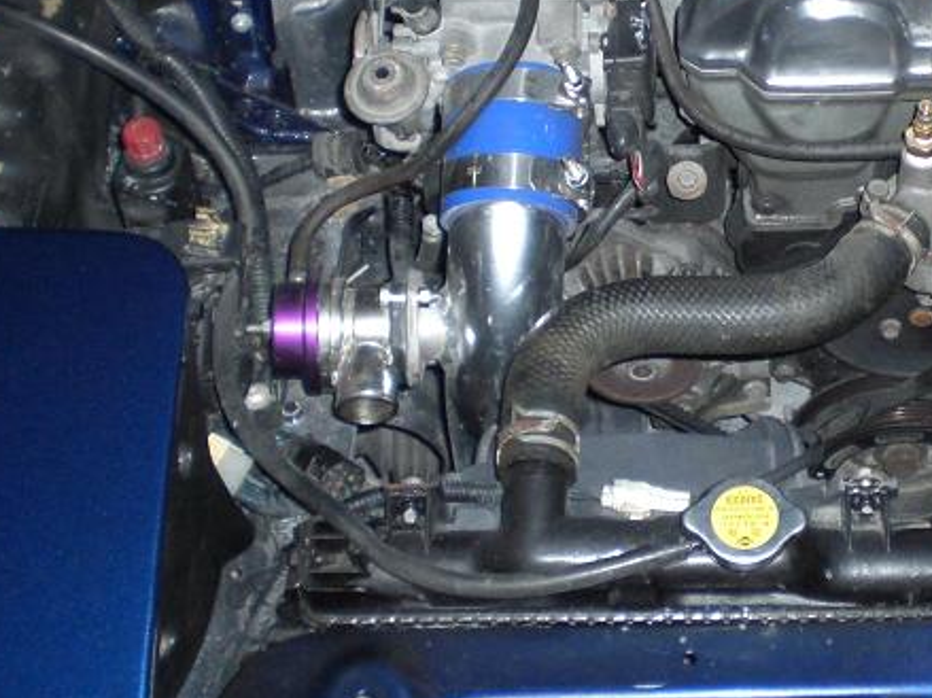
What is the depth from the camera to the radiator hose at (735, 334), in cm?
117.2
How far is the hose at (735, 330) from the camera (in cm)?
117.2
